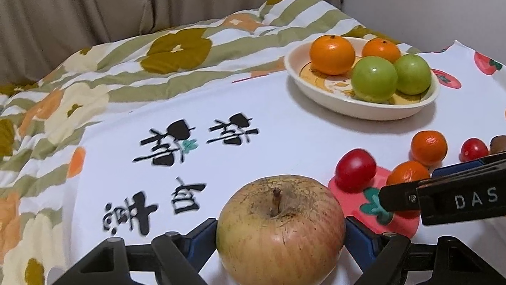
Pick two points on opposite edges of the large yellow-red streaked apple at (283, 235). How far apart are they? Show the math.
True span ≈ 6.3 cm
Edge pixels: (216, 235), (345, 235)
Apparent span = 345 − 216 = 129 px
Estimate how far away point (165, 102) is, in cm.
31.4
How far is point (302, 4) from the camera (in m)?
0.983
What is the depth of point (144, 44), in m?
0.847
